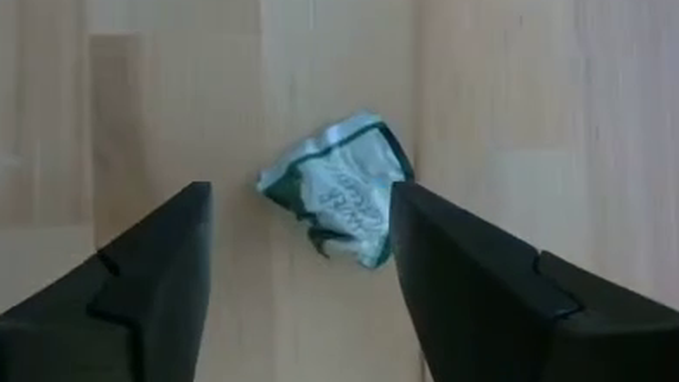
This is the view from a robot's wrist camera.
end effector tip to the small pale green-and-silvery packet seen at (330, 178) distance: 2.9 cm
